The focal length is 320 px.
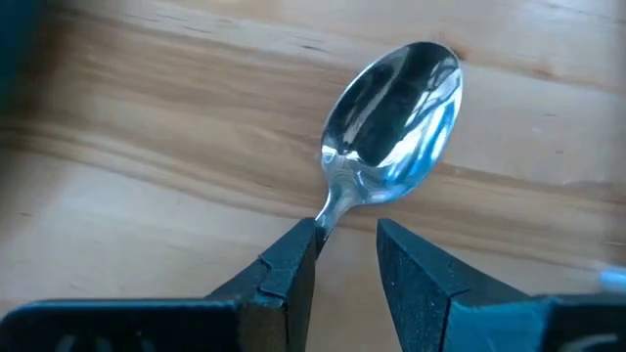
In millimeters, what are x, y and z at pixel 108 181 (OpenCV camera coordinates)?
(-80, 1, 120)

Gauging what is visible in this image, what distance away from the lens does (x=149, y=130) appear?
123 mm

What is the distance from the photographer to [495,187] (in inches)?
5.01

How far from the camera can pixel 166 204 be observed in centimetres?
12.0

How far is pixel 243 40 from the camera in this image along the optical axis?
130 mm

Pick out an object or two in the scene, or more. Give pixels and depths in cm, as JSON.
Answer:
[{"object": "spoon", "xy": [397, 103], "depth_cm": 11.2}]

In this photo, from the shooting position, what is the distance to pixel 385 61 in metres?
0.113

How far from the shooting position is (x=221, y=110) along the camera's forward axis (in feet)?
0.412

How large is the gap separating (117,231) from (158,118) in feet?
0.148

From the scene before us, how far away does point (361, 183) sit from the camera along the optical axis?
112 millimetres

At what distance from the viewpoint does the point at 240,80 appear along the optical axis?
128 millimetres

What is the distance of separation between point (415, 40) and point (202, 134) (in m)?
0.096

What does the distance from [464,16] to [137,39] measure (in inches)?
5.40

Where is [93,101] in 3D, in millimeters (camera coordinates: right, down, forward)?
(-88, -30, 124)

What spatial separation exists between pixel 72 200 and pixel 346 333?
113mm
